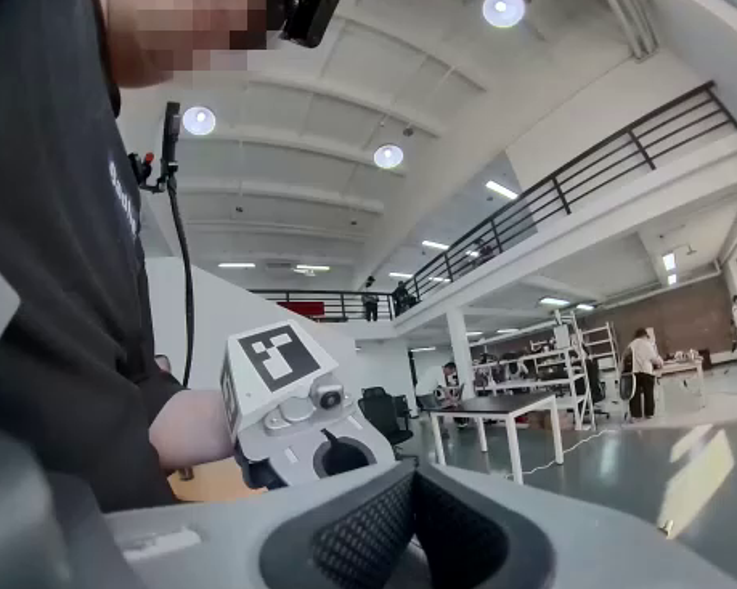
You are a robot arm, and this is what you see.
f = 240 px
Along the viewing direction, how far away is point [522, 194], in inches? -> 127.7 inches
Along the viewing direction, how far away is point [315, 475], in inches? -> 5.9 inches
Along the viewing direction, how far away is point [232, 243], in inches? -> 285.0 inches
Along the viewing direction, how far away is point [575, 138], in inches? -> 98.1 inches
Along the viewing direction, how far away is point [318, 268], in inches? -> 333.8 inches
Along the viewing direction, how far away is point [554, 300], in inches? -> 162.5 inches
